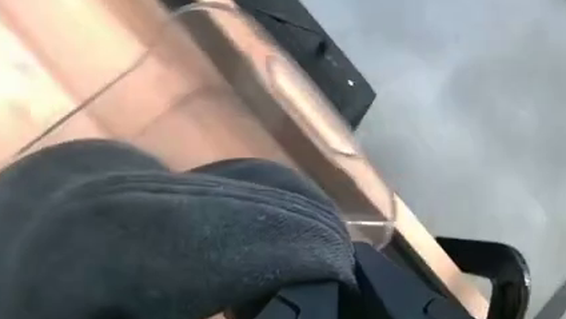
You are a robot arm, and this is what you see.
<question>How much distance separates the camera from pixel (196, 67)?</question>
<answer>340 mm</answer>
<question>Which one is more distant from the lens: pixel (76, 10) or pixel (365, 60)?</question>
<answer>Pixel (365, 60)</answer>
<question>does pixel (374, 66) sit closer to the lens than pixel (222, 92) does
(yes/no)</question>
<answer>No</answer>
